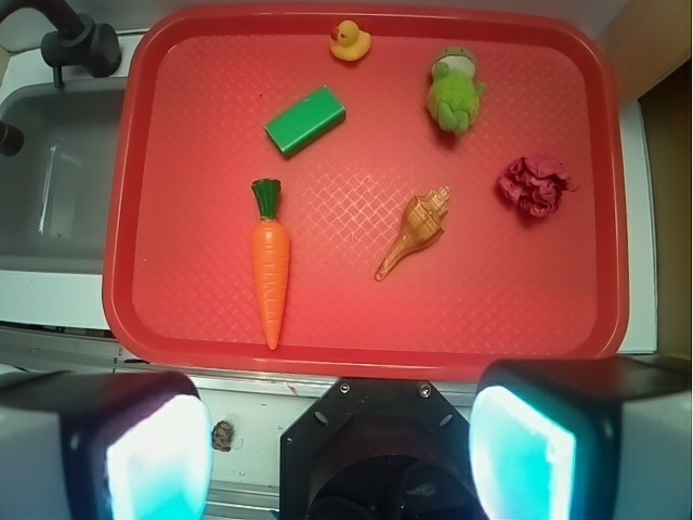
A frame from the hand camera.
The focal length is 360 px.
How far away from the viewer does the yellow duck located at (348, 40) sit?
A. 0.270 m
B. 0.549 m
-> A. 0.270 m
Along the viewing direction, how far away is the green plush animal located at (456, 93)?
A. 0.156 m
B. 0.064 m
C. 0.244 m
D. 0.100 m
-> C. 0.244 m
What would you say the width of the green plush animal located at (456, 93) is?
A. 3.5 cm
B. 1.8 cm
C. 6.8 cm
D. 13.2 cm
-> A. 3.5 cm
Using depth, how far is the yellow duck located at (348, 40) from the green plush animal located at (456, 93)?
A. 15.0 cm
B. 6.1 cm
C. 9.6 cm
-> C. 9.6 cm
